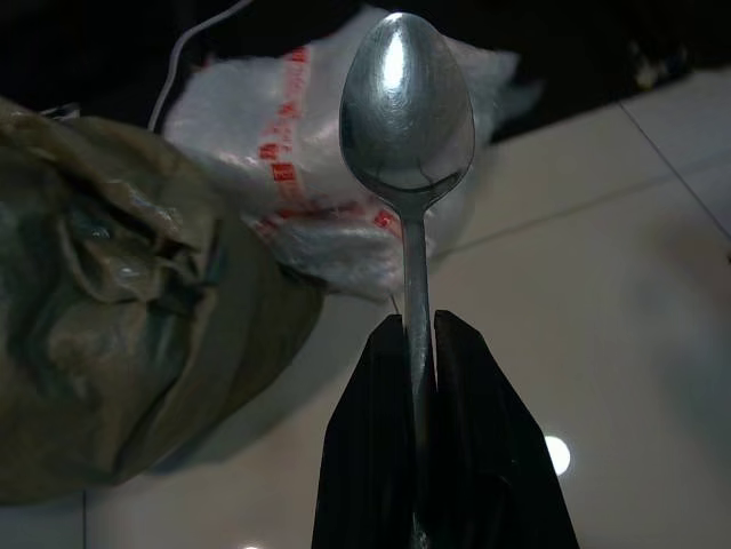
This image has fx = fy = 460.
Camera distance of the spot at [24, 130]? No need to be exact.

0.51 metres

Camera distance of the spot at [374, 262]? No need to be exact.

0.81 metres

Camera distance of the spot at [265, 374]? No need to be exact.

0.78 metres

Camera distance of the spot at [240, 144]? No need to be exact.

0.70 metres

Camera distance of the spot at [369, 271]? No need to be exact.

0.81 metres

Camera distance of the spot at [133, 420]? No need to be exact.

0.50 metres

